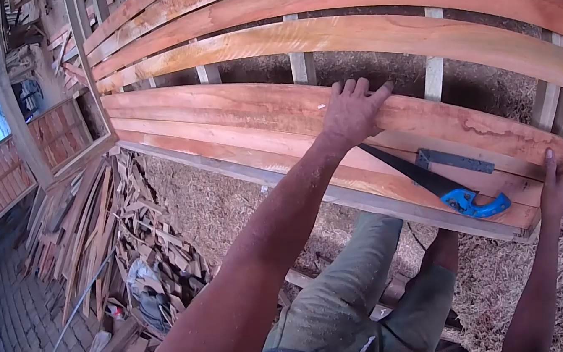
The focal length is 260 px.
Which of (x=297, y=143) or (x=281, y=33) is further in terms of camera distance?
(x=297, y=143)

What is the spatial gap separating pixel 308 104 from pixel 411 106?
0.222m

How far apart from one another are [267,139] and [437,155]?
447 mm

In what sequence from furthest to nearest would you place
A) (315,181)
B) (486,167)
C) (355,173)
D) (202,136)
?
(202,136), (355,173), (486,167), (315,181)

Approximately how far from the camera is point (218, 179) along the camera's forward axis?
55.56 inches

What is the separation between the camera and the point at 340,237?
4.061 ft

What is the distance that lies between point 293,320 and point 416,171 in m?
0.430

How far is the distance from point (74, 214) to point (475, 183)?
2800 mm

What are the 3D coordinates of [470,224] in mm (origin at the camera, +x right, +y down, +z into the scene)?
(482, 123, 518)

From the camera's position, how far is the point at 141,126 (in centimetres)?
103.3

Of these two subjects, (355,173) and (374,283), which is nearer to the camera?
(374,283)

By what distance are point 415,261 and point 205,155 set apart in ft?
3.460

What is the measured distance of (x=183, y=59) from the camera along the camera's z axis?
670mm

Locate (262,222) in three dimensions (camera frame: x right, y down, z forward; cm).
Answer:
(-2.3, 5.7, 31.4)

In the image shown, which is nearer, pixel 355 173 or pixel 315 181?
pixel 315 181

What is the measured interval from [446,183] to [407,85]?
1.317 feet

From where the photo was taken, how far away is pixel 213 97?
0.690 meters

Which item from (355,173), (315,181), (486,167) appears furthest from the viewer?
(355,173)

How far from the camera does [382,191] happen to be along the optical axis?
0.628m

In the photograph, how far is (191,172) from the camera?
1478 millimetres

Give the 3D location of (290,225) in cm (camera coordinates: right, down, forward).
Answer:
(1.2, 6.4, 32.7)

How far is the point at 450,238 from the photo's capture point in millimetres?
676

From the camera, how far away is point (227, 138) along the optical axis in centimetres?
79.8
